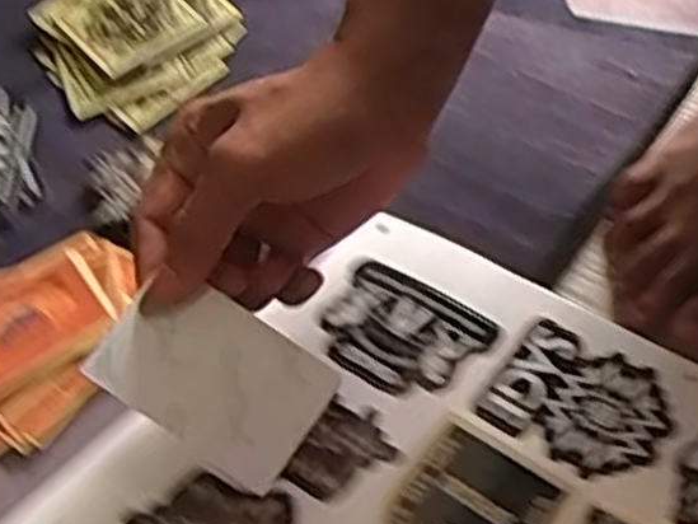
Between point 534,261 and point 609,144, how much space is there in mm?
92

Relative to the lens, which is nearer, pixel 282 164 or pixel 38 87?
pixel 282 164

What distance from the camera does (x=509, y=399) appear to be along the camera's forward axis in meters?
0.41

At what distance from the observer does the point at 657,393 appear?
0.40 metres

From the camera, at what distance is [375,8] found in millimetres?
372

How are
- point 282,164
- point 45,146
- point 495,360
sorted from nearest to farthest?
point 282,164, point 495,360, point 45,146

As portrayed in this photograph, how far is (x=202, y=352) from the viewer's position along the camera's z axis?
0.37 metres

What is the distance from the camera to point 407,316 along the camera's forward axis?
43.6 centimetres

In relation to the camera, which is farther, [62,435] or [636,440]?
[62,435]

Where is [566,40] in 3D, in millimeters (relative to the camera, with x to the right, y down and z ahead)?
(126, -129, 555)

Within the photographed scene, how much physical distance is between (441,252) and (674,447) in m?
0.14

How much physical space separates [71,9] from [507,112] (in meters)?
0.27

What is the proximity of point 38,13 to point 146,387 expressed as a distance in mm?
318

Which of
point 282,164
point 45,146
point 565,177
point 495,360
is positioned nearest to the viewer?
point 282,164

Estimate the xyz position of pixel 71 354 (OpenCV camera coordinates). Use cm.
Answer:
(-12.9, 4.3, 46.3)

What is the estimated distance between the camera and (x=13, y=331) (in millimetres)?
478

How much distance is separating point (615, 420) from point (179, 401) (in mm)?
177

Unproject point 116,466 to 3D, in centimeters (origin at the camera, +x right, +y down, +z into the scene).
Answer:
(-9.9, 8.7, 42.0)

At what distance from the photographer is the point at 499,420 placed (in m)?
0.40

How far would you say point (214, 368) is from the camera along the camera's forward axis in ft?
1.21

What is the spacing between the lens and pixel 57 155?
553 millimetres

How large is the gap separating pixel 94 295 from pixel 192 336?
127 mm

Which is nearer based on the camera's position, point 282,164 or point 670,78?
point 282,164
